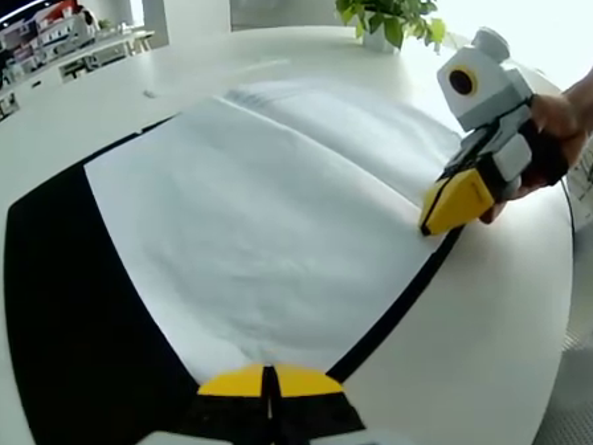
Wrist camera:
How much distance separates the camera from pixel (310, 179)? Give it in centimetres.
About 20.7 centimetres
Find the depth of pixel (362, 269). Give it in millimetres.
About 156 millimetres
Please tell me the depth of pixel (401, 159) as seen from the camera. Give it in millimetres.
About 233 millimetres
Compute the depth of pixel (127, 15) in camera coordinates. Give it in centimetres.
About 378.3 centimetres
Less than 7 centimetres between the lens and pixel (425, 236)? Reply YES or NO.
NO
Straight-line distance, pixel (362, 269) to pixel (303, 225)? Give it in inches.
About 1.8 inches
